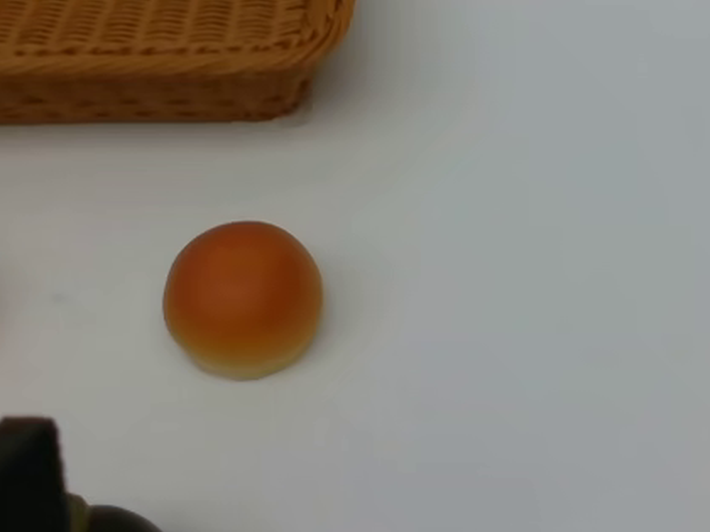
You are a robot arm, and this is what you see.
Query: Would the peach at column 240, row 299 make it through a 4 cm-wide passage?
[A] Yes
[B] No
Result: [B] No
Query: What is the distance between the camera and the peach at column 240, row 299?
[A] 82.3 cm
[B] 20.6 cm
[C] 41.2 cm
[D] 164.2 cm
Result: [C] 41.2 cm
